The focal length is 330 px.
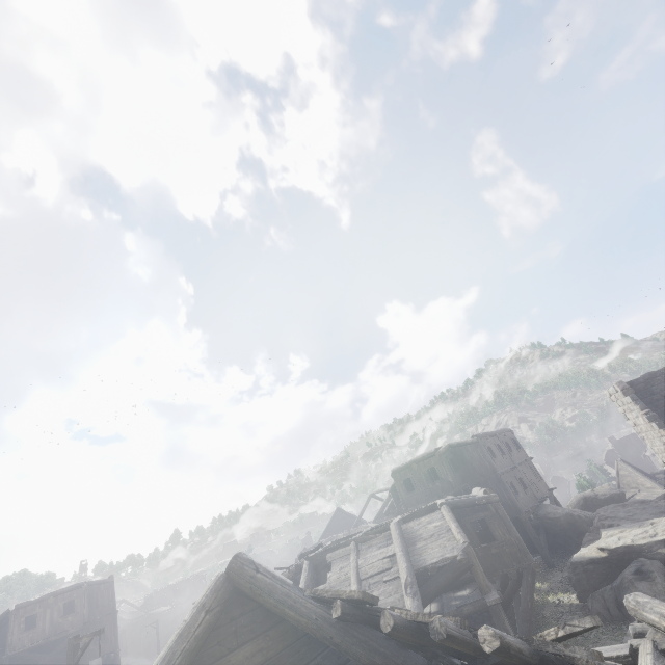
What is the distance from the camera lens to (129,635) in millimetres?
52281

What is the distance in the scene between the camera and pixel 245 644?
17.4 ft

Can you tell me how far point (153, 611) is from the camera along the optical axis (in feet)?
191

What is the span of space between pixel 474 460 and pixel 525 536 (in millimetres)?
7352

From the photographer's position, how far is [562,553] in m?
22.8

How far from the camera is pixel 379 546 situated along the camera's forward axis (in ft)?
48.7

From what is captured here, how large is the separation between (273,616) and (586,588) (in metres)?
16.7

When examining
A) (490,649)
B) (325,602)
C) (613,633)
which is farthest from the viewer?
(613,633)

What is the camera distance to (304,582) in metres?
14.6

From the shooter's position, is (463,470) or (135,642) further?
(135,642)

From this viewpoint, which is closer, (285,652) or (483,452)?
(285,652)

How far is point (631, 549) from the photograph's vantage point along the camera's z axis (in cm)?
1414

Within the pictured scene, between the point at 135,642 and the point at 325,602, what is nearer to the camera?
the point at 325,602

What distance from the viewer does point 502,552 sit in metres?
14.4

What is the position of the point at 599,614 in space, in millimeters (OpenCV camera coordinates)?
(10790, 11421, 13461)

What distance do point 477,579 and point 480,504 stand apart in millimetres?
3419

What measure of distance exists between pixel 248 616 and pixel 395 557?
10.2 m

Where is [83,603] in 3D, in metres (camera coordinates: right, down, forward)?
(-21.03, 22.87, 28.09)

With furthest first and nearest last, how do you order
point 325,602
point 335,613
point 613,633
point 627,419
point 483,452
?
1. point 483,452
2. point 627,419
3. point 613,633
4. point 325,602
5. point 335,613

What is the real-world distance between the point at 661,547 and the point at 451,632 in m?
16.4

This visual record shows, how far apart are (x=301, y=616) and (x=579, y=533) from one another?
81.1 feet

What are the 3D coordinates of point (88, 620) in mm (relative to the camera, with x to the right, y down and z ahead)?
(-20152, 23848, 27500)

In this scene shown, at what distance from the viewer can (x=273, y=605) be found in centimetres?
517
